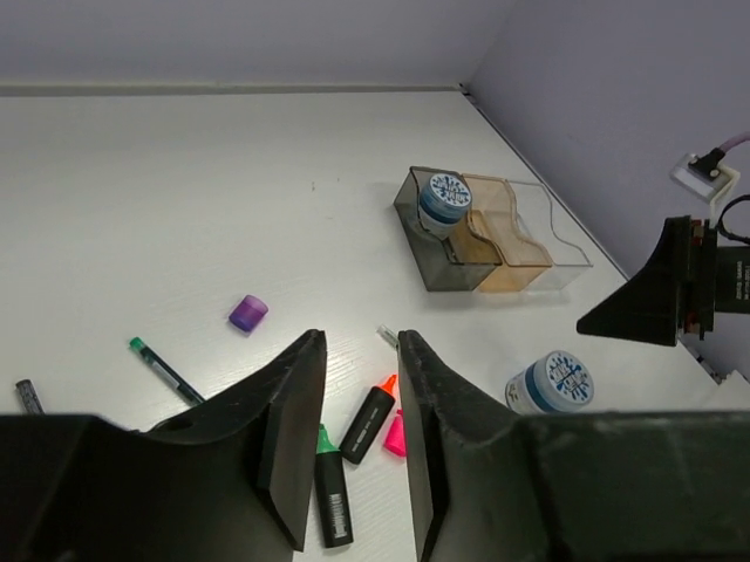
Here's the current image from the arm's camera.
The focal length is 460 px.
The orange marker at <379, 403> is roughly 26 mm across.
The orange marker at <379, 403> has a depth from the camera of 440 mm.
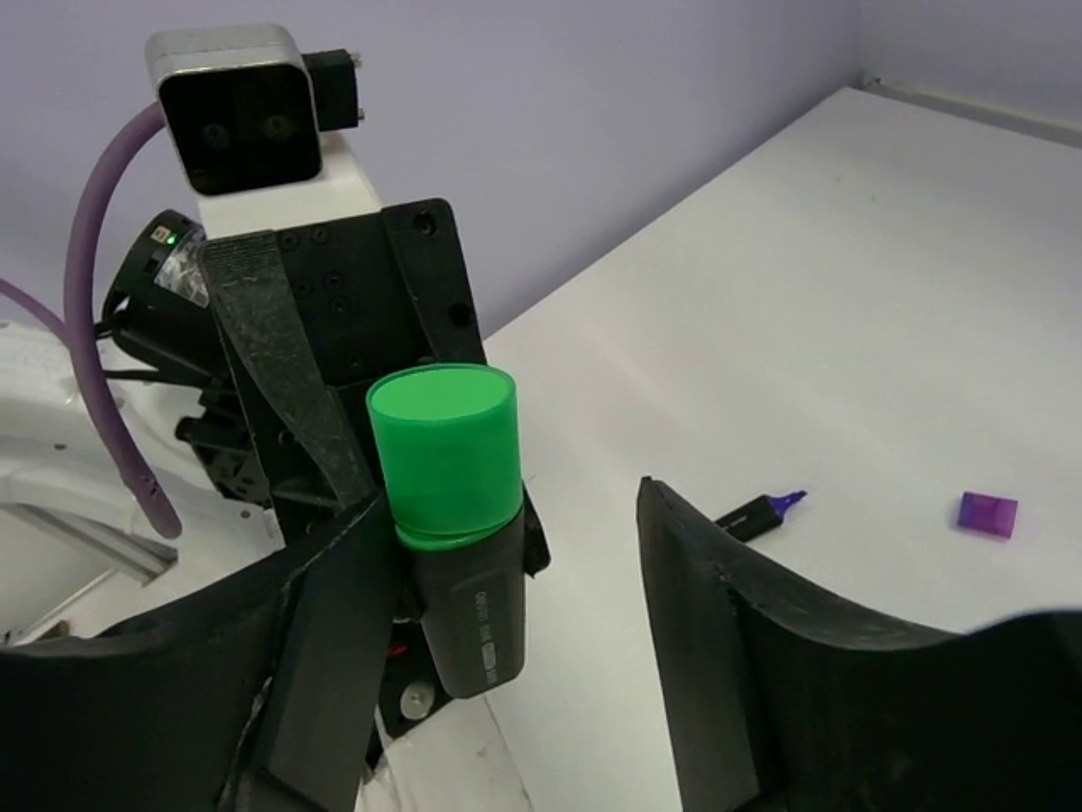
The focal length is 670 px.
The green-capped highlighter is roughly 25 mm across.
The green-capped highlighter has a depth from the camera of 114 mm.
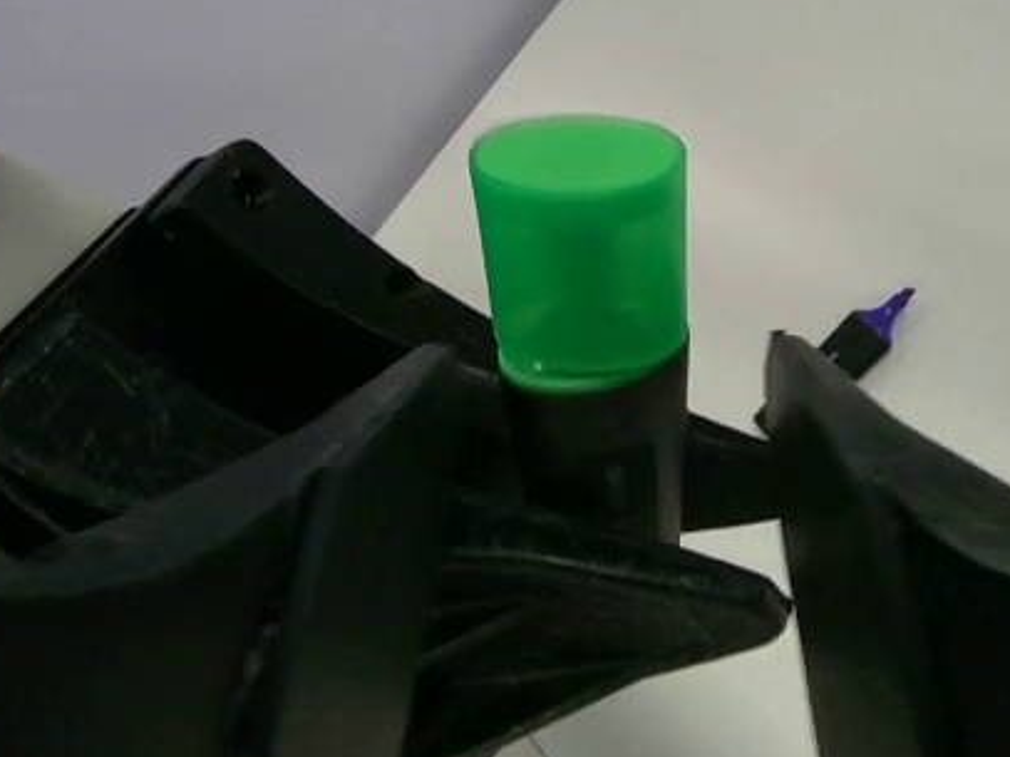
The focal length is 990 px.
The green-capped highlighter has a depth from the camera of 116 mm.
